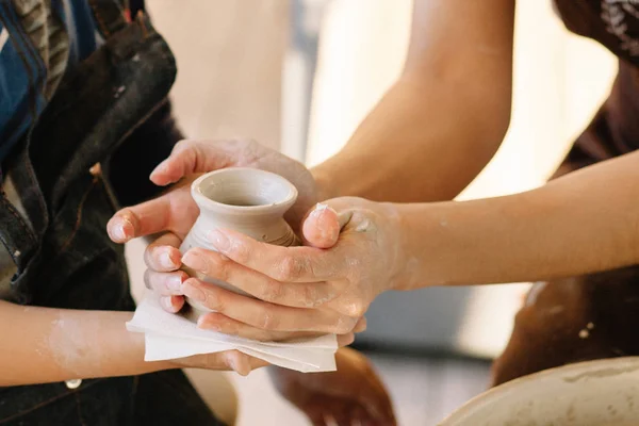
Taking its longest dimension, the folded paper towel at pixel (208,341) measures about 14cm.
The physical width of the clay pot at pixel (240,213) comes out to 9cm.
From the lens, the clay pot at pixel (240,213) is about 69cm away.
